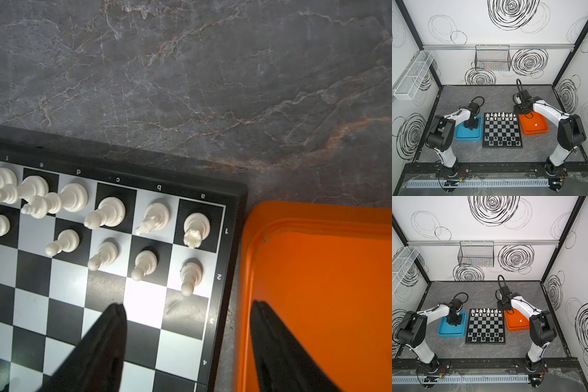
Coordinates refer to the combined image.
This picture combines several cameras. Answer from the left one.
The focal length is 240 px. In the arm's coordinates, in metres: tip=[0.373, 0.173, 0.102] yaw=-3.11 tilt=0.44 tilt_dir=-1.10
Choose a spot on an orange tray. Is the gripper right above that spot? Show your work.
Orange tray: at (369, 262)
Where the gripper would land: (205, 247)
Offset right in the picture ≈ 0.112 m
Offset up in the picture ≈ -0.008 m
Picture right, in the arm's axes = (cos(yaw), sin(yaw)) = (cos(-3.11), sin(-3.11)) = (-1.000, -0.032)
Picture up, in the arm's axes = (-sin(yaw), cos(yaw)) = (0.032, -1.000)
Move = offset right × picture right + offset up × picture up = 0.112 × (-1.000, -0.032) + (-0.008) × (0.032, -1.000) = (-0.112, 0.004) m
Target = tip + move = (0.373, 0.173) + (-0.112, 0.004) = (0.261, 0.177) m
Distance to move = √((-0.112)² + 0.004²) = 0.112 m
Lined up (within 0.02 m)? 0.112 ≥ 0.02, so no
